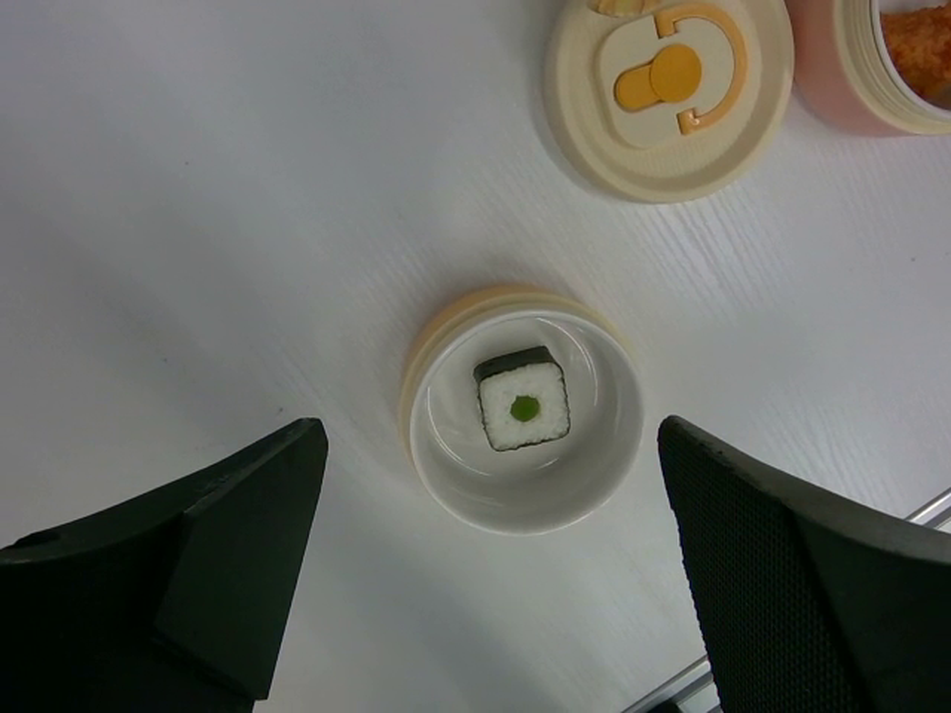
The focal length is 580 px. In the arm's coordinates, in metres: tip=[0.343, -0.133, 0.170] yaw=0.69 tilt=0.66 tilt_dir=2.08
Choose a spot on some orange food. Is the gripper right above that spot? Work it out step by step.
Orange food: pixel (916, 36)
Spot straight below the gripper: (457, 347)
Offset right in the image: about 0.205 m
Offset up in the image: about 0.130 m
Image right, in the arm's axes = (cos(yaw), sin(yaw)) = (cos(0.69), sin(0.69)) = (0.771, 0.637)
Image up, in the arm's axes = (-sin(yaw), cos(yaw)) = (-0.637, 0.771)
Move = offset right * image right + offset up * image up = 0.205 * (0.771, 0.637) + 0.130 * (-0.637, 0.771) = (0.075, 0.231) m
Target = tip + move = (0.343, -0.133) + (0.075, 0.231) = (0.418, 0.098) m
Length of the move = sqrt(0.075^2 + 0.231^2) = 0.243 m
Lined up (within 0.02 m)? 0.243 >= 0.02, so no
